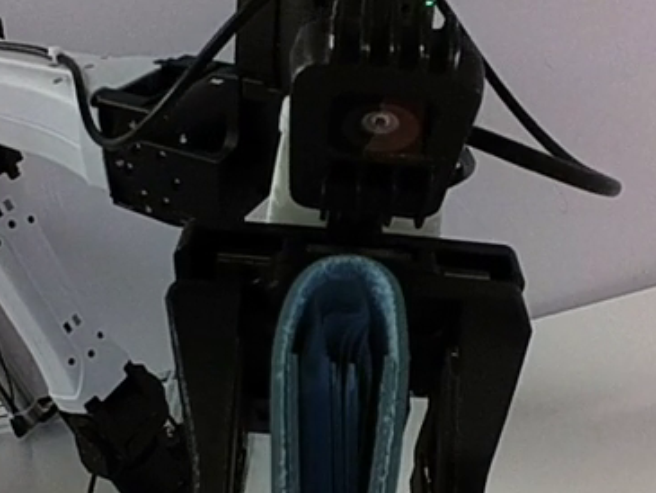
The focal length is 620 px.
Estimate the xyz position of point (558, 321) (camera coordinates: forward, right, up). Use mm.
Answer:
(639, 251, -79)

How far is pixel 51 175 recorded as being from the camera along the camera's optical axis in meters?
0.623

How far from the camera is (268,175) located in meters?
0.260

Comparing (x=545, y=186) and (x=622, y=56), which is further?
(x=545, y=186)

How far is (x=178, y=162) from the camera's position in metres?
0.251

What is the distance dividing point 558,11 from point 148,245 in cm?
48.7

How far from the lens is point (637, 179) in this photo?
59.8 centimetres

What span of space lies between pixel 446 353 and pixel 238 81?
5.43 inches

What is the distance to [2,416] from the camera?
761 mm

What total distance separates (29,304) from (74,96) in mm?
217

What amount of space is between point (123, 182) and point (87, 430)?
29.0 centimetres

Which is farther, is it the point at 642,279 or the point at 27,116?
the point at 642,279

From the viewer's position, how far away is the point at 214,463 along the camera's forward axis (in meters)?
0.132

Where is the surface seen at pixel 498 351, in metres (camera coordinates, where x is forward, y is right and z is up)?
(0.155, 0.044, -0.027)

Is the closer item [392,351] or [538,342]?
[392,351]

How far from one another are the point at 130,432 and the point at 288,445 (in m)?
0.460

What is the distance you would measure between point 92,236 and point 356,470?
2.089ft

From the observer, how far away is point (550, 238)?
2.070 feet

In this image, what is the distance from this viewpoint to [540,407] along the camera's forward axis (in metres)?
0.536

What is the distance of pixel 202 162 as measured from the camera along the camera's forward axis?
24.4 cm

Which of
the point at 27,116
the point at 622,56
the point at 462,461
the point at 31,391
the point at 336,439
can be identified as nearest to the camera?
the point at 336,439

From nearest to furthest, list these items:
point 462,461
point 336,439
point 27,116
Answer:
point 336,439, point 462,461, point 27,116

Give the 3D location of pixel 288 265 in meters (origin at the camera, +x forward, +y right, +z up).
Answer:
(0.170, -0.011, -0.005)
